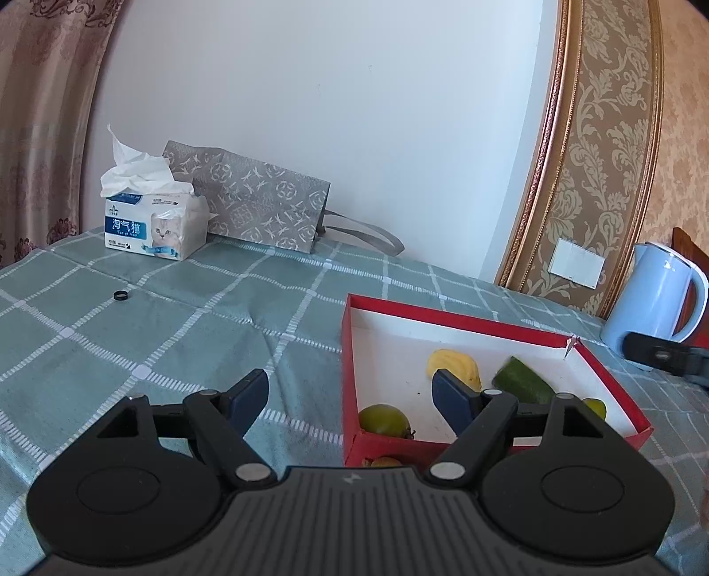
What is the distance between the camera and the spot at pixel x=116, y=239? Give it in centimeters. No need to be exact.
37 centimeters.
Find the distance between the spot at pixel x=275, y=313 and the camera. Give it in centimeters. No need to be exact.
34 centimeters.
What's the distance between the spot at pixel x=248, y=393 and the spot at pixel x=585, y=339? Give it in centimeters. No need to be exact.
61 centimeters.
Can you tell how far the spot at pixel x=239, y=206 is from the camera? Give it in centimeters. No need to be exact.
49 centimeters.
